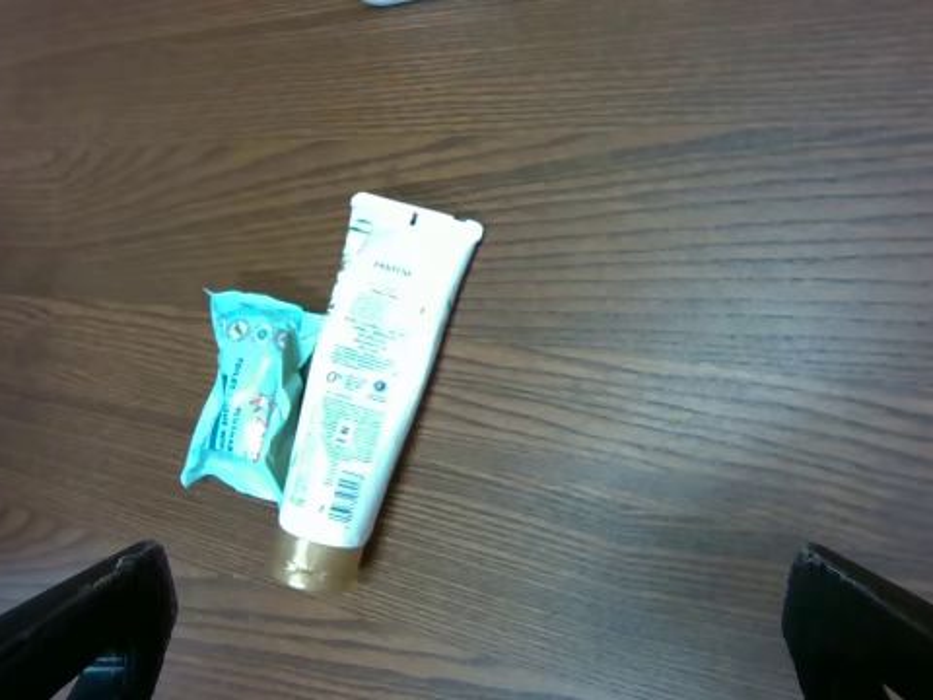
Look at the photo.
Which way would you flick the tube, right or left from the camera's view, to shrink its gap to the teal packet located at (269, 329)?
left
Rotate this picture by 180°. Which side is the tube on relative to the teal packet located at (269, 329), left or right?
left
